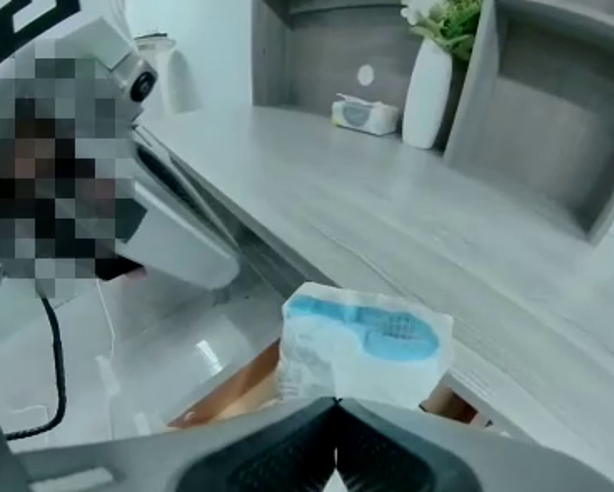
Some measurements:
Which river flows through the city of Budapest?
The Danube flows through Budapest.
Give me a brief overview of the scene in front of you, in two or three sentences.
A long, pale wood-look counter runs across the view, with grey shelving behind it and a white vase of flowers and greenery standing beside a small white packet. In the foreground, a white packet with a blue shape on it is at the tips of a dark gripper. On the left there is some white equipment with a black cable, above a shiny pale floor.
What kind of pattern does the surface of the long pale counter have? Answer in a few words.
A streaky wood-grain pattern
Say the depth of the packet near 364,344. In m, please. Roughly is fine.
0.12
Which of pixel 481,164 and the spot near 224,389 is the camera farther from?
pixel 481,164
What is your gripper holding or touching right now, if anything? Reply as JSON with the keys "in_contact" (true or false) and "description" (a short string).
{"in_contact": true, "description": "a white packet with a blue shape on it"}
